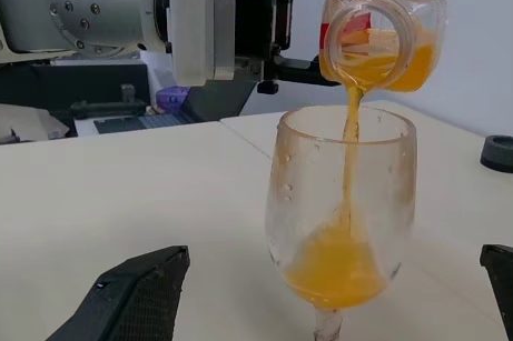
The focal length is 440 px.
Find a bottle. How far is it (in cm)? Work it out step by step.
Location: (392, 59)
Opposite edges: (321, 38), (441, 42)
Apparent size = √((441 − 321)² + (42 − 38)²) = 120 px
Real size ≈ 5.2 cm
Depth = focal length × real size ÷ apparent size = 440 × 5.2 ÷ 120 = 19.1 cm
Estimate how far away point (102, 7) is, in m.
0.239
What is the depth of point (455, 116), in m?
0.757
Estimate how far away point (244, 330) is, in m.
0.317
